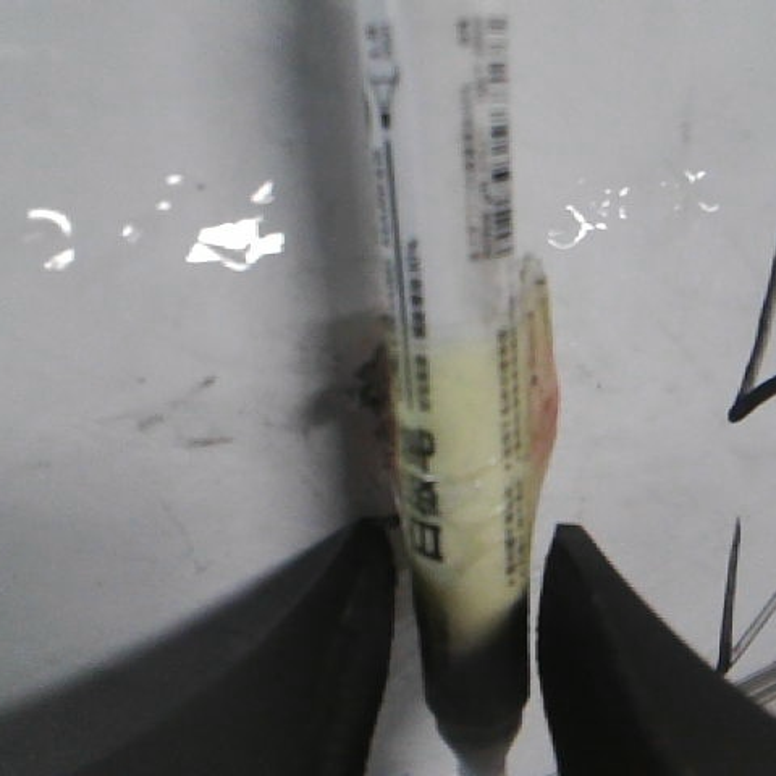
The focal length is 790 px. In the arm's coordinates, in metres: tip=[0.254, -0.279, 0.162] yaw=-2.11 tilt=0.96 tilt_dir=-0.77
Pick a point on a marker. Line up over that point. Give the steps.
Marker: at (474, 395)
Going straight down, the gripper lands at: (463, 582)
Offset right in the image ≈ -0.011 m
Offset up in the image ≈ 0.012 m
Image right, in the arm's axes = (cos(yaw), sin(yaw)) = (cos(-2.11), sin(-2.11)) = (-0.513, -0.858)
Image up, in the arm's axes = (-sin(yaw), cos(yaw)) = (0.858, -0.513)
Move = offset right · image right + offset up · image up = -0.011 · (-0.513, -0.858) + 0.012 · (0.858, -0.513) = (0.016, 0.003) m
New position = tip + move = (0.254, -0.279) + (0.016, 0.003) = (0.270, -0.276) m
Distance to move = √(0.016² + 0.003²) = 0.016 m
Lined up already (within 0.02 m)? 0.016 < 0.02, so yes
